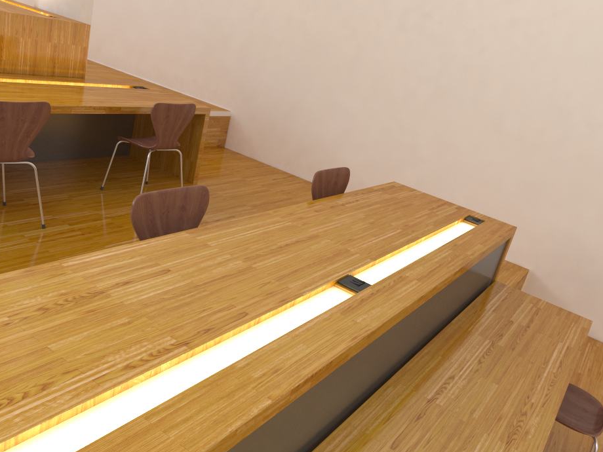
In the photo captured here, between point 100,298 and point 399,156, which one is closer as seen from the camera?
point 100,298

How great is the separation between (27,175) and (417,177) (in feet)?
9.81

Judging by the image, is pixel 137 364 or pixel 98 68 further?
pixel 98 68

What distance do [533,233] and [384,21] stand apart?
2104mm

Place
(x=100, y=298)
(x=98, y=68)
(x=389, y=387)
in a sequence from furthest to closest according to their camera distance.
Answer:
1. (x=98, y=68)
2. (x=389, y=387)
3. (x=100, y=298)

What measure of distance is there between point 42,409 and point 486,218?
2.64 meters

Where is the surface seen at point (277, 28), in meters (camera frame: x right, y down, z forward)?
(-0.22, -1.83, 5.41)

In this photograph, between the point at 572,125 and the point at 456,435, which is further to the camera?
the point at 572,125

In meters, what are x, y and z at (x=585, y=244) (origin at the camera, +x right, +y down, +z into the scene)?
(2.10, 0.13, 4.31)

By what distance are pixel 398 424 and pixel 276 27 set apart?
174 inches

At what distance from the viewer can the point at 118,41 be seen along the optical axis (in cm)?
653

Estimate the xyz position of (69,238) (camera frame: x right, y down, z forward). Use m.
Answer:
(-1.25, 0.07, 3.13)

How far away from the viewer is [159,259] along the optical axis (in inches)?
68.7

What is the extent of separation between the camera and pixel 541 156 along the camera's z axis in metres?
4.38

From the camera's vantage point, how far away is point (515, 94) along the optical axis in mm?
4406

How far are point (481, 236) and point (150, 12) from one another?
4791 millimetres

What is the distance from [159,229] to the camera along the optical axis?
2.09 metres

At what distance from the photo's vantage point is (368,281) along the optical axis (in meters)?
2.02

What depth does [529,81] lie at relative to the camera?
171 inches

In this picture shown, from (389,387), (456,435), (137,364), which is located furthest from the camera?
(389,387)

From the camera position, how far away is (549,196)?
173 inches

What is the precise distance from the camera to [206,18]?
5833 mm

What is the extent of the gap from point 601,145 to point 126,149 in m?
3.64
